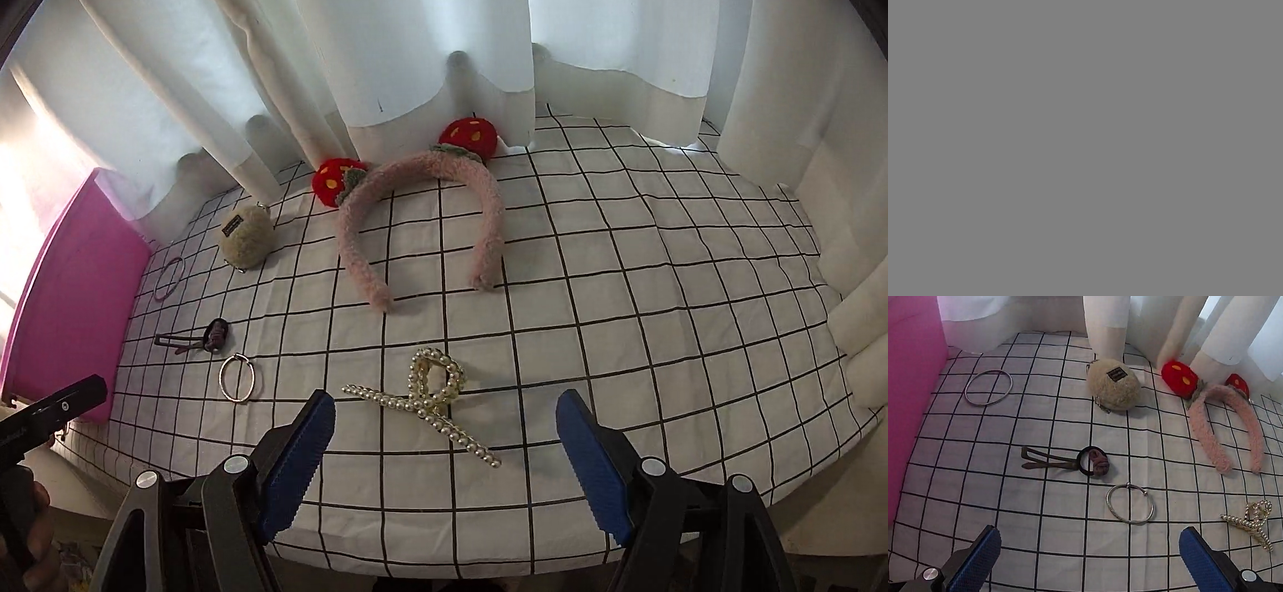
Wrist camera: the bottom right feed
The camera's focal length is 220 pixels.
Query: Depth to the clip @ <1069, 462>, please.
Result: Around 25.2 centimetres.
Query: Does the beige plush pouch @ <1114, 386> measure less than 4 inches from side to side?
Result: Yes.
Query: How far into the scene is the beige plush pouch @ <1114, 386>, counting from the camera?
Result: Around 26.0 centimetres.
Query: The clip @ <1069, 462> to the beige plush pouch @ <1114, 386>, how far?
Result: Around 10.8 centimetres.
